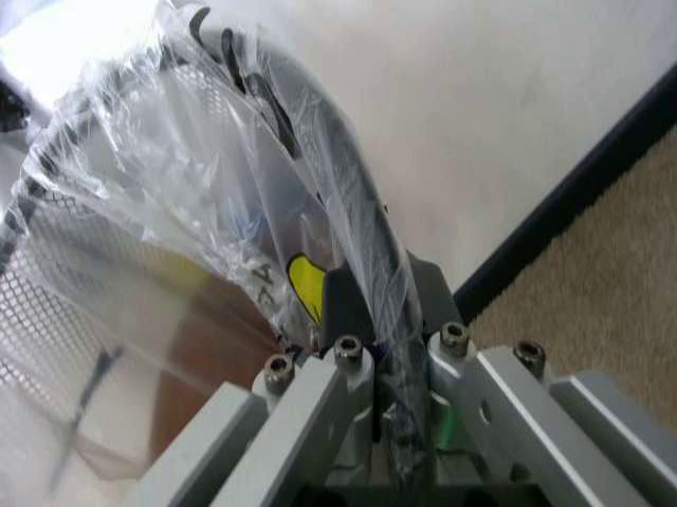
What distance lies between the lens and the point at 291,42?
1.051 feet

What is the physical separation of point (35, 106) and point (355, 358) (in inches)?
14.20

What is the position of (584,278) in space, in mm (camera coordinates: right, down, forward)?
(294, 19, 400)

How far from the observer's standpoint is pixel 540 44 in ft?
1.12

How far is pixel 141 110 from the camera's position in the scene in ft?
0.47

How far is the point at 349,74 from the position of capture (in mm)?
338

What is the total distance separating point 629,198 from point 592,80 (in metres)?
0.12

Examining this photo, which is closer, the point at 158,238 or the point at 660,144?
the point at 158,238

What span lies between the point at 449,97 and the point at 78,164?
323mm

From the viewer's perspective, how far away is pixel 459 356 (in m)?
0.09

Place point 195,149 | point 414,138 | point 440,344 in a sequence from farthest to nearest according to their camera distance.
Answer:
point 414,138 → point 195,149 → point 440,344

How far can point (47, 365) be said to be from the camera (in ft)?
0.58

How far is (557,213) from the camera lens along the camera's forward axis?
426 mm

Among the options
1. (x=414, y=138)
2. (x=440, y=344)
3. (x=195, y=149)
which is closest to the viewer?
(x=440, y=344)

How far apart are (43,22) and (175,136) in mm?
240

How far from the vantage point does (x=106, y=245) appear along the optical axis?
0.17 m

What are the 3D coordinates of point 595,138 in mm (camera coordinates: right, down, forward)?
(301, -102, 393)

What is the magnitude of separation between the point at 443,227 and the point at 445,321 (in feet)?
1.13

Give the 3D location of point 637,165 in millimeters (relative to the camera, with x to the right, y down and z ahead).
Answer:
(357, -81, 401)

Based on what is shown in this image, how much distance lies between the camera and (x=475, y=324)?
1.610ft

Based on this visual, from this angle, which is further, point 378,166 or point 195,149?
point 378,166

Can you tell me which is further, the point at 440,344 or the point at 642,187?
the point at 642,187

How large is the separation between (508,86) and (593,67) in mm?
92
